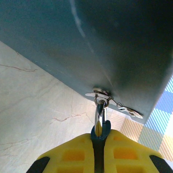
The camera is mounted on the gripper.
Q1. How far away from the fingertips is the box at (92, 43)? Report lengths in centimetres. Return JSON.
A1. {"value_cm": 6.7}

